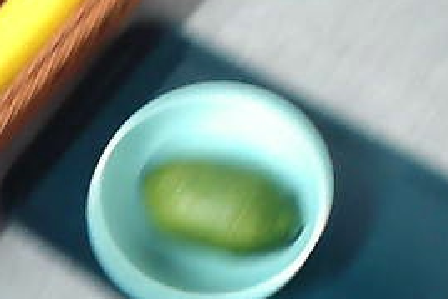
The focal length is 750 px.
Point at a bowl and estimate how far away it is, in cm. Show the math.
Pixel: (234, 122)
Edges: (129, 119), (289, 278)
Size in pixels = √((289 − 129)² + (278 − 119)²) = 226 px
Actual size ≈ 11.9 cm
Distance = focal length × actual size ÷ size in pixels = 750 × 11.9 ÷ 226 = 39.5 cm
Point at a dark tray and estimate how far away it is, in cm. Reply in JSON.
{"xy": [412, 256], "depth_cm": 41.2}
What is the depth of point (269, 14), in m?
0.474
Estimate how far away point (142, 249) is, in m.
0.410
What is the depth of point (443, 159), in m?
0.429
